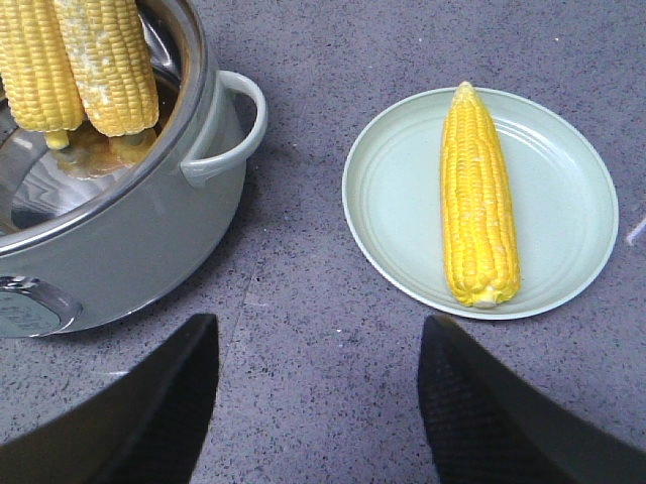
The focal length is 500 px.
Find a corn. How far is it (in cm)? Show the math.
Pixel: (480, 252)
Endpoints: (441, 196), (510, 192)
Span in the image = sqrt((510 - 441)**2 + (196 - 192)**2) = 69 px
Actual span ~ 4.6 cm
Depth = focal length * actual span / span in the image = 500 * 4.6 / 69 = 33.3 cm
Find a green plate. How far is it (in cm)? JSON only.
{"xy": [566, 212], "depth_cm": 37.4}
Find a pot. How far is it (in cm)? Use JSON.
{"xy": [95, 247], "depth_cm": 26.5}
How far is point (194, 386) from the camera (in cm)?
9.7
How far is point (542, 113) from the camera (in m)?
0.404
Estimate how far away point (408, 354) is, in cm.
34.4
